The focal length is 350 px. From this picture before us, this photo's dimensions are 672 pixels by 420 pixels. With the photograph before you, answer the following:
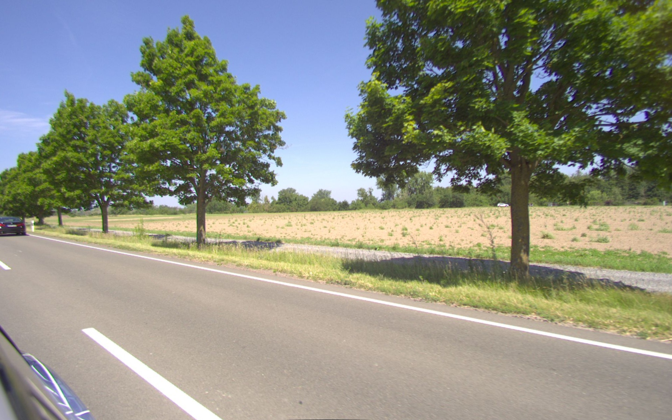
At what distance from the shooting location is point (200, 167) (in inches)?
716

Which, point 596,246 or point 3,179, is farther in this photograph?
point 3,179

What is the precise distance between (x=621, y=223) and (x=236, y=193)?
3857cm

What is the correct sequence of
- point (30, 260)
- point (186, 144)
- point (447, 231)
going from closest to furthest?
point (30, 260)
point (186, 144)
point (447, 231)

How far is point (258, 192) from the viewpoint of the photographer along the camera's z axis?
17984mm

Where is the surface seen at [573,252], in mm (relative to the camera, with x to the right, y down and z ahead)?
(11440, 2022, 16470)

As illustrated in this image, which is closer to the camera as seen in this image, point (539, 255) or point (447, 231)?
point (539, 255)

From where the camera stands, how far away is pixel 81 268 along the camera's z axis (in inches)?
395

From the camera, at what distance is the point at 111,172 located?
1148 inches

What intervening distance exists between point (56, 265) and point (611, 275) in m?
17.5

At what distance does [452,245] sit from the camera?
817 inches

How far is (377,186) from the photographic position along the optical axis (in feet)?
29.2

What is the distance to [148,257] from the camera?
12.3 meters

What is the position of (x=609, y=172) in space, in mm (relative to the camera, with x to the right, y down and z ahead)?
(7491, -962, 9376)

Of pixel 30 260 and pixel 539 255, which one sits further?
pixel 539 255

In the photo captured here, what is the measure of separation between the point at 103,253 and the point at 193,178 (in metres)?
5.33

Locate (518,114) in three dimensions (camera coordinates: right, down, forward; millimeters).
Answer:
(2969, -1447, 5510)

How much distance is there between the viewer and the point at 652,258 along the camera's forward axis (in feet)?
47.2

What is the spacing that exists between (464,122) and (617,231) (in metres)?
29.5

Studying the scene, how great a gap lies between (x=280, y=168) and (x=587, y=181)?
14.6 metres

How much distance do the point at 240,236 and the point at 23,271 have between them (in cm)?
2297

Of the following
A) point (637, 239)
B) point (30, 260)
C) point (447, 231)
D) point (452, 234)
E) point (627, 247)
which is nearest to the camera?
point (30, 260)

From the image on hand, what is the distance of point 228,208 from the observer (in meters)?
18.5
